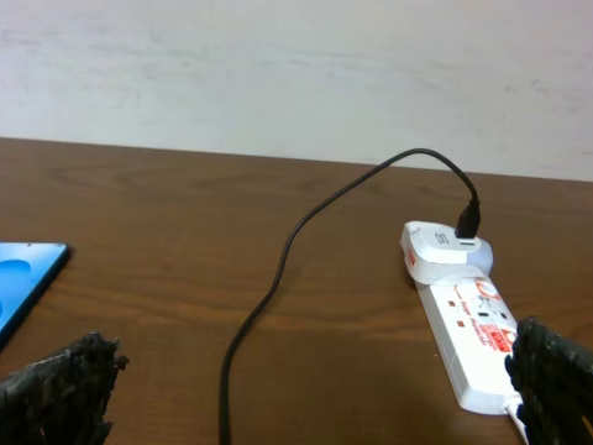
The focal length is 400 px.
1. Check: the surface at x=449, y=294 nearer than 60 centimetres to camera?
Yes.
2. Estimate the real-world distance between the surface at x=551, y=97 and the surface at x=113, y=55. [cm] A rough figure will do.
62
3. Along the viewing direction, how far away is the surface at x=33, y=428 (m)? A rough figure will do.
0.07
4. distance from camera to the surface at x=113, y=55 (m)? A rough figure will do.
0.55
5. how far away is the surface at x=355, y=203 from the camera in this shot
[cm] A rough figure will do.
50
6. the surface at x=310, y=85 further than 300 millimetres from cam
Yes.
